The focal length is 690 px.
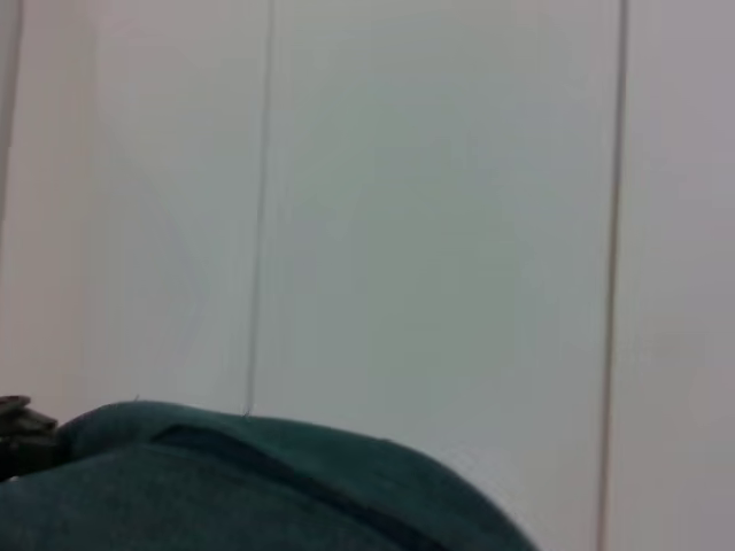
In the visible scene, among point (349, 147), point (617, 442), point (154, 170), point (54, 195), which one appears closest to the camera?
point (617, 442)

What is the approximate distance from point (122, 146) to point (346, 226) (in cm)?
43.9

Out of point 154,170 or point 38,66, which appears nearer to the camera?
point 154,170

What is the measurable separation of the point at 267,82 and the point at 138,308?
336mm

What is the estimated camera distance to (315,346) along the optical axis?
662mm

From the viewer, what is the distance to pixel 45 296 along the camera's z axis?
42.01 inches

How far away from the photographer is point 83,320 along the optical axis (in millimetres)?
973

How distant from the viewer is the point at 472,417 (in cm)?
55.2

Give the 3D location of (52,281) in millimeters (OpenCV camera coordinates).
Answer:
(-486, 5, 1054)

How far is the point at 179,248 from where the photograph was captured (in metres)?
0.82

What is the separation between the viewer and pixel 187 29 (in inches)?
33.10

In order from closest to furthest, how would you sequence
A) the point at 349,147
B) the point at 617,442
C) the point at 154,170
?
the point at 617,442 < the point at 349,147 < the point at 154,170

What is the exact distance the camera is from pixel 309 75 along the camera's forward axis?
689 millimetres

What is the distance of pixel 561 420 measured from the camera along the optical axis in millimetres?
511

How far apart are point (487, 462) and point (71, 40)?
0.91m

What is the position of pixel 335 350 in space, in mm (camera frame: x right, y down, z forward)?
(-37, 67, 645)

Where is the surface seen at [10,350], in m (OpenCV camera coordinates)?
(-0.593, 0.118, 1.142)

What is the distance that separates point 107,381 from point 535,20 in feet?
2.26

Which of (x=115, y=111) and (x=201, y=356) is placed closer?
(x=201, y=356)

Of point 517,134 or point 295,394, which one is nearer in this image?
point 517,134

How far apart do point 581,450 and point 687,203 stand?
18.6 cm

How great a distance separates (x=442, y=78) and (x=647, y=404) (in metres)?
0.30

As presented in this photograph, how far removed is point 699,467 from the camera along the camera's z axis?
45.1cm
